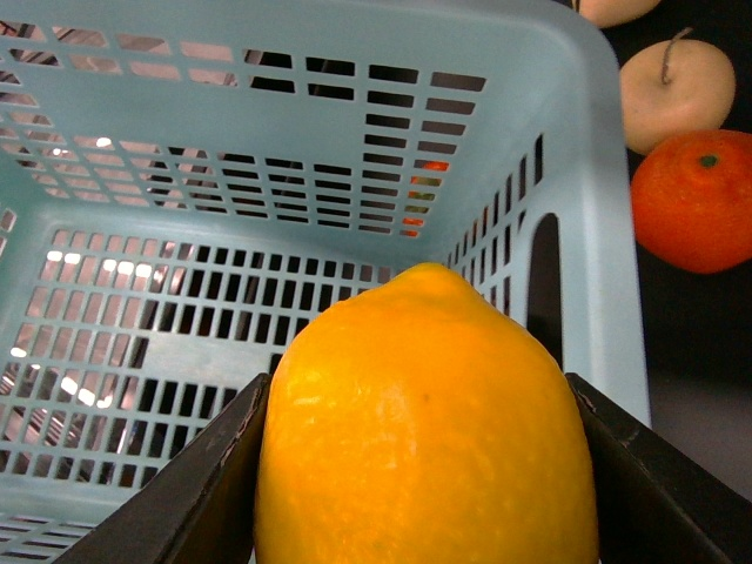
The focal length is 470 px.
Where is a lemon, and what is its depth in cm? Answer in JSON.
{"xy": [429, 436], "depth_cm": 6.6}
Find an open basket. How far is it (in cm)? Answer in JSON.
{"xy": [295, 235], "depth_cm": 34.9}
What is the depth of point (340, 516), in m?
0.065
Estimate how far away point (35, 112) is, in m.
0.252
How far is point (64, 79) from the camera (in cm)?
23.0
